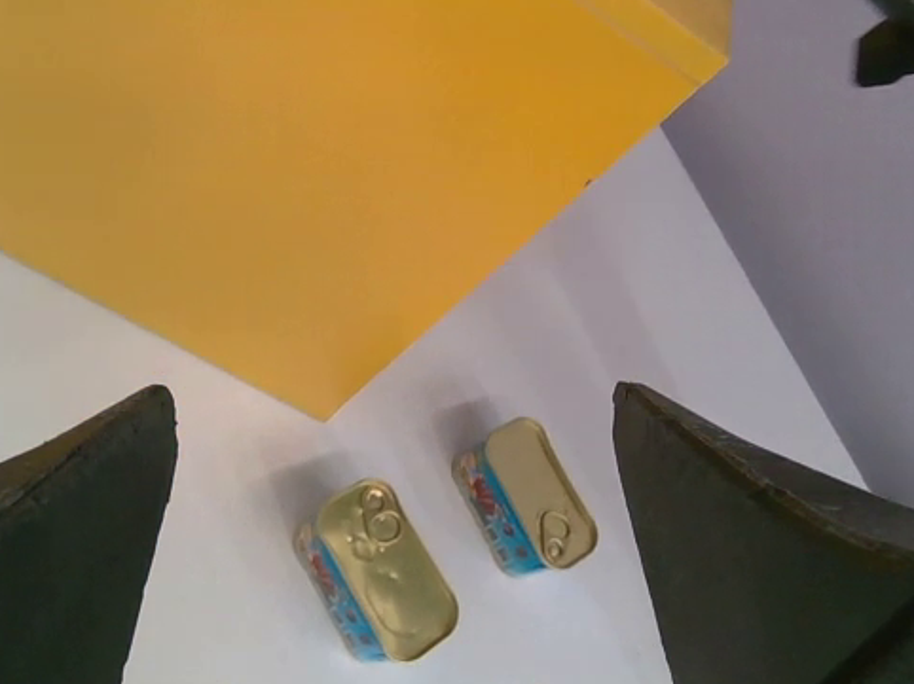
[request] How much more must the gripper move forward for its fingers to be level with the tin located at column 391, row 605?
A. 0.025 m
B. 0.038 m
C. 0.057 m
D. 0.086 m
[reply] C
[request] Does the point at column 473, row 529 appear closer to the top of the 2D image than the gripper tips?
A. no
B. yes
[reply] A
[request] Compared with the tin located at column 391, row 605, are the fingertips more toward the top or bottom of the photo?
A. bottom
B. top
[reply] B
